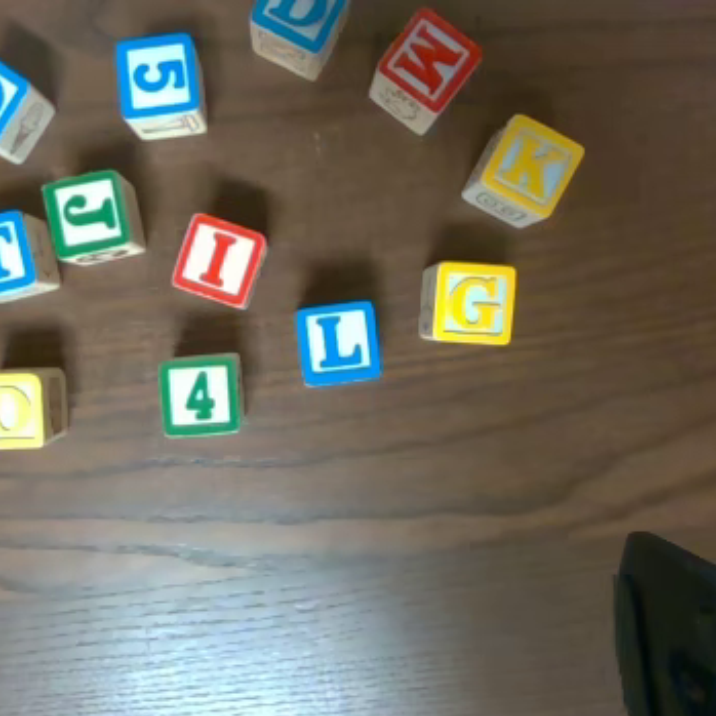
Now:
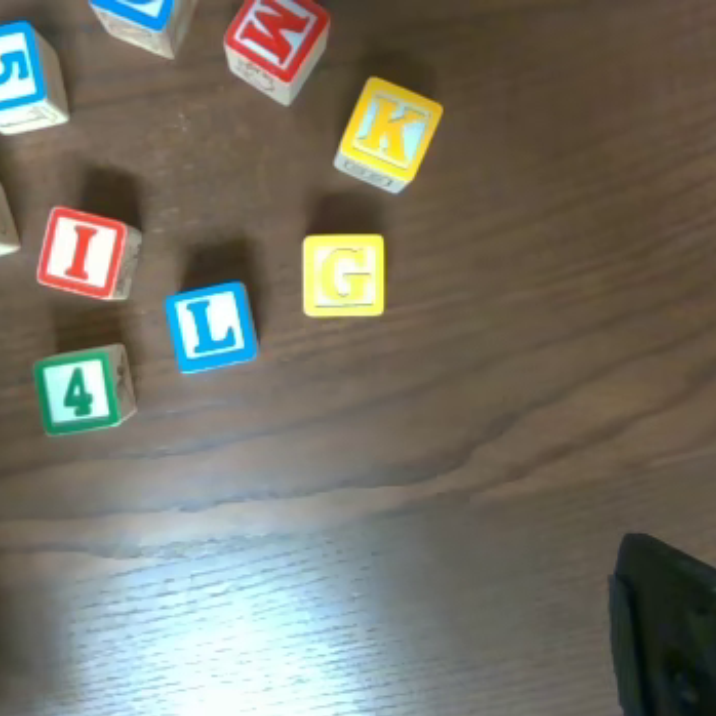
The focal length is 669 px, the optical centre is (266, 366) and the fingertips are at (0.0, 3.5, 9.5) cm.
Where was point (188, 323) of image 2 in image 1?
[317, 337]
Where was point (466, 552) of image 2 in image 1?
[559, 589]
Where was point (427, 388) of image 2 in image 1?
[536, 421]
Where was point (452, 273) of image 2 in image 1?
[569, 311]
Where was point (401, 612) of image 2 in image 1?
[486, 643]
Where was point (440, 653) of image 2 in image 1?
[522, 689]
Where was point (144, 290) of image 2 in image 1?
[264, 302]
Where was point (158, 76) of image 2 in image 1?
[298, 97]
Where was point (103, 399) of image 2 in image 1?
[225, 405]
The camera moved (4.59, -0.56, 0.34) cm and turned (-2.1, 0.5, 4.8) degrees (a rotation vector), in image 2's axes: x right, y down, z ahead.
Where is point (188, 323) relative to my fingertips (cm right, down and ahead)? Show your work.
Same point in image 1: (317, 337)
Lens distortion: small
Without the rotation = (317, 337) rotated by (2.1, -0.5, -4.8) degrees = (308, 309)
Shift in x = 308 - 188 = 120 px
Pixels from centre = 308 - 266 = 42 px
Depth = (focal length * move right - pixels from centre * move ahead) / shift = (669 * 4.59 - 42 * 0.34) / 120 = (3070.71 - 14.28) / 120 = 3056.43 / 120 = 25.5 cm
Right of the camera = (x - centre x) * depth / focal length = (188 - 266) * 25.5 / 669 = -3.0 cm
Down from the camera = (y - centre y) * depth / focal length = (323 - 366) * 25.5 / 669 = -1.6 cm
From the fingertips = (right, down, depth) - fingertips = (-3.0, -1.6, 25.5) - (0.0, 3.5, 9.5) = (-3.0, -5.1, 16.0) cm
Between the fingers? no
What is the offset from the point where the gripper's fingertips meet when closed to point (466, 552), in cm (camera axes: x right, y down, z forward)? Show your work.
Same point in image 1: (559, 589)
Lens distortion: small
Without the rotation = (559, 589) rotated by (2.1, -0.5, -4.8) degrees = (565, 537)
Shift in x = 565 - 466 = 99 px
Pixels from centre = 565 - 266 = 299 px
Depth = (focal length * move right - pixels from centre * move ahead) / shift = (669 * 4.59 - 299 * 0.34) / 99 = (3070.71 - 101.66) / 99 = 2969.05 / 99 = 30.0 cm
Right of the camera = (x - centre x) * depth / focal length = (466 - 266) * 30.0 / 669 = 9.0 cm
Down from the camera = (y - centre y) * depth / focal length = (552 - 366) * 30.0 / 669 = 8.3 cm
From the fingertips = (right, down, depth) - fingertips = (9.0, 8.3, 30.0) - (0.0, 3.5, 9.5) = (9.0, 4.8, 20.5) cm
Between the fingers? no
